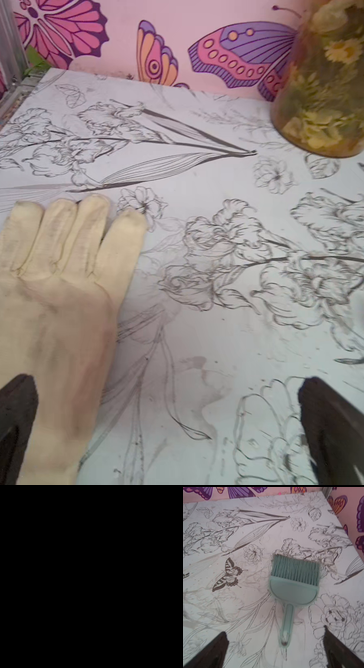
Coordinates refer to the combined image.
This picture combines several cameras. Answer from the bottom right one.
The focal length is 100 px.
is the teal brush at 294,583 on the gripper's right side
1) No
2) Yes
2)
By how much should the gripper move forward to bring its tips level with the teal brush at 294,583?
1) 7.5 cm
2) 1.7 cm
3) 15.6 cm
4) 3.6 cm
3)
